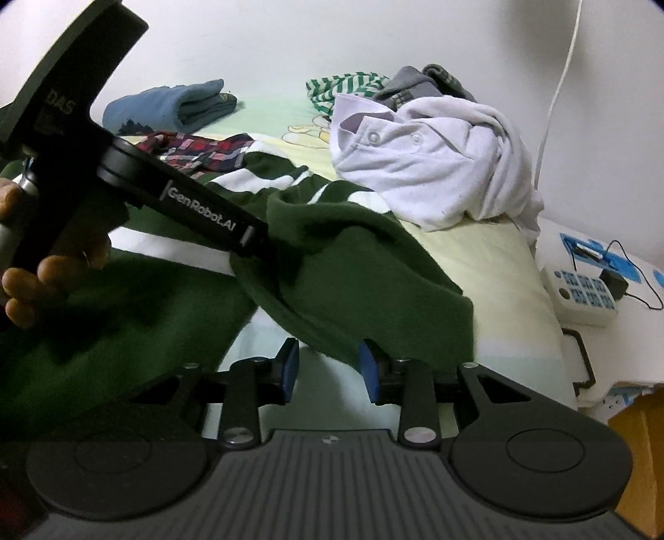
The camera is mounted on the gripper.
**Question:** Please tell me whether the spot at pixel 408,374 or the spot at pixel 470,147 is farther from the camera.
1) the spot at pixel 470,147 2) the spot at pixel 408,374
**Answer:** 1

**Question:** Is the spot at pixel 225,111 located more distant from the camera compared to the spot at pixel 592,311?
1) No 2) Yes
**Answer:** 2

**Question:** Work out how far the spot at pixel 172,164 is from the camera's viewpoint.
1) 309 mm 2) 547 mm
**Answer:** 1

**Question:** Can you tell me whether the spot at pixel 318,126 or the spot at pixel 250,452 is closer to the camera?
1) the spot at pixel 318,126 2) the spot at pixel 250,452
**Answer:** 2

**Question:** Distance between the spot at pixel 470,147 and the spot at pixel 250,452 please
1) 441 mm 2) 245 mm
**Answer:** 2

